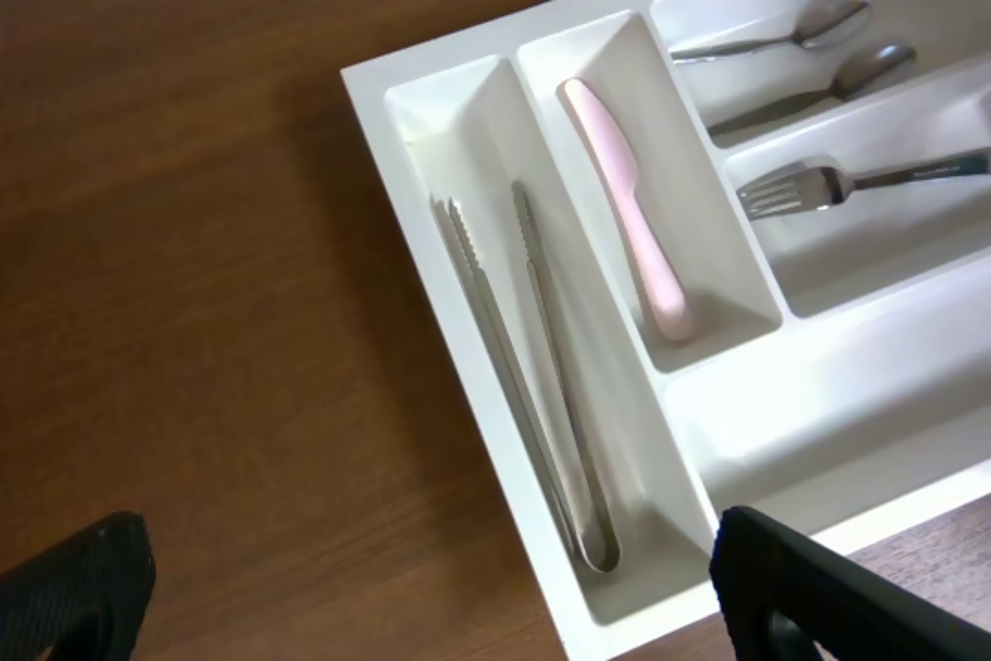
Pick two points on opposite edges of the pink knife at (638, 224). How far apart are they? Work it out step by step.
Physical size ≈ 17.2 cm
Edge pixels: (580, 81), (685, 338)
Size in the image = sqrt((685 - 580)^2 + (338 - 81)^2) = 278 px
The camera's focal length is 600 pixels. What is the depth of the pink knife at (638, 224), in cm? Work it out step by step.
Depth = focal length * physical size / size in the image = 600 * 17.2 / 278 = 37.1 cm
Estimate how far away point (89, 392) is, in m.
0.35
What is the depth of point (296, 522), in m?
0.34
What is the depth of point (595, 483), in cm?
34.2
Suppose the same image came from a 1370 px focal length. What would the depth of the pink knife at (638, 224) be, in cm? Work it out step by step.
Depth = focal length * physical size / size in the image = 1370 * 17.2 / 278 = 84.8 cm
